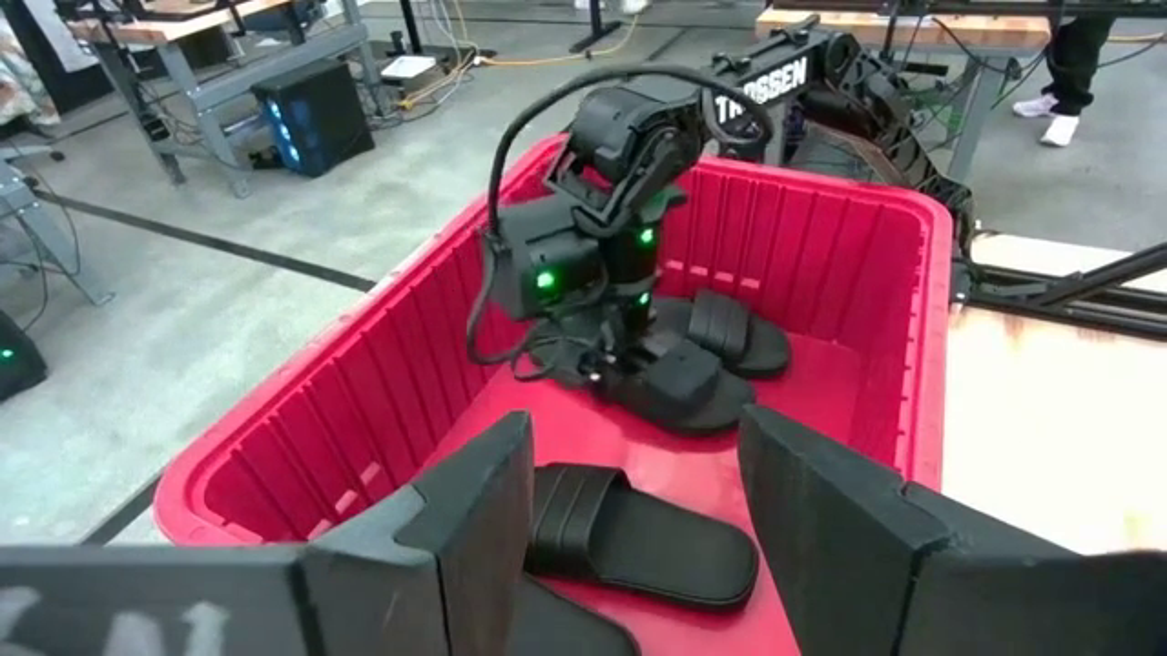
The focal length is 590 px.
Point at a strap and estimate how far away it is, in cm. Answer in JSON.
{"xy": [573, 485], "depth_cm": 52.2}
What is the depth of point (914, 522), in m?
0.064
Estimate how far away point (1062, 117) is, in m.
2.869
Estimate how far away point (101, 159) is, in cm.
384.7
